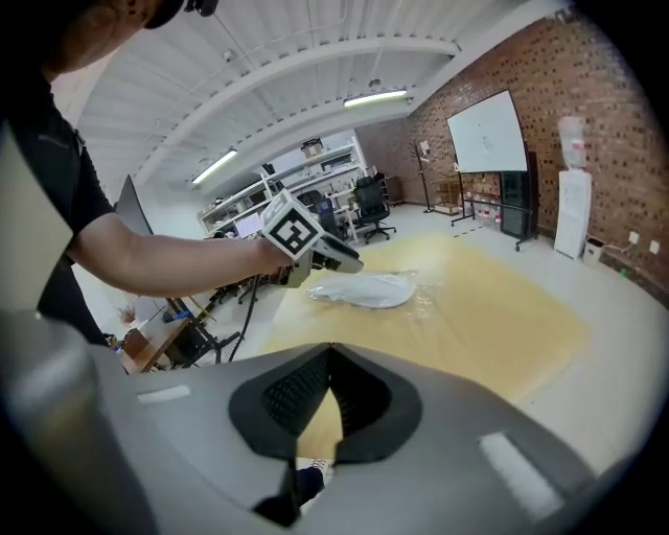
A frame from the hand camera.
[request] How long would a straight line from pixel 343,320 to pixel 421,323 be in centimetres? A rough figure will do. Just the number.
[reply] 16
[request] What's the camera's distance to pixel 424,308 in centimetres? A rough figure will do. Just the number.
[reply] 28
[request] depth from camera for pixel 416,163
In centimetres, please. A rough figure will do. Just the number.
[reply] 355
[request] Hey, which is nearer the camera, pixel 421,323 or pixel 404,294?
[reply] pixel 421,323
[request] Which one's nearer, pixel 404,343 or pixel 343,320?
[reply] pixel 404,343
